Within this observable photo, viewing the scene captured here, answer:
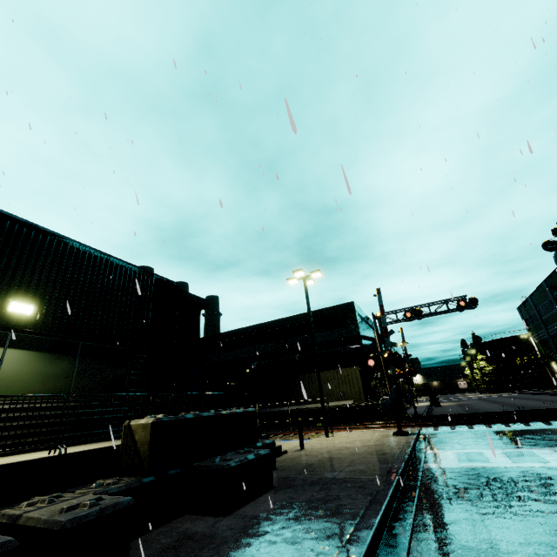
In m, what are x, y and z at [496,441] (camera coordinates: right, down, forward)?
(8.75, 6.55, 11.17)

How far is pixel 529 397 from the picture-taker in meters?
39.0

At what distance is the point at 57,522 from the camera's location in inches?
130

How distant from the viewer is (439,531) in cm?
454

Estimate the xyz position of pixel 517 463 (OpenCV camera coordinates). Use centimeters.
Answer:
(677, 524, 789)

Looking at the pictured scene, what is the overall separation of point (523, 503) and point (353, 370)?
1727cm

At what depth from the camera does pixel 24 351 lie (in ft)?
20.9

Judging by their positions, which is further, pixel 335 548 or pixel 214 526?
pixel 214 526

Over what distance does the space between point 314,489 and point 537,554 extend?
13.1 feet

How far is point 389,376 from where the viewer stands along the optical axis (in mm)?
14602

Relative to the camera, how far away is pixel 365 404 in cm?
2080

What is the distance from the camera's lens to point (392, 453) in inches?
372

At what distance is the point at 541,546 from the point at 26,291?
10.5 meters

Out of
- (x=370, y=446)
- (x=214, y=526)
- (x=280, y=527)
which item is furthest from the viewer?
(x=370, y=446)

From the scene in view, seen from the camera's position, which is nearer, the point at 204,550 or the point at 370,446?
the point at 204,550

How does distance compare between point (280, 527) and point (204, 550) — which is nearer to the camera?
point (204, 550)

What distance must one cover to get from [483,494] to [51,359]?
33.6 ft

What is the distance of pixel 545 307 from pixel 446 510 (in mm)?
54651

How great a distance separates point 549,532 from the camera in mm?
4188

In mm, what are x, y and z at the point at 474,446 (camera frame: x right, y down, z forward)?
(7586, 6476, 10766)

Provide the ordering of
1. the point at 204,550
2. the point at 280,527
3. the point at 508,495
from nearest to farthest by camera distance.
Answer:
the point at 204,550 → the point at 280,527 → the point at 508,495

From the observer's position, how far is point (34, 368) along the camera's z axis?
6.44 meters

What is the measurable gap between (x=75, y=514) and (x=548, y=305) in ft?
193
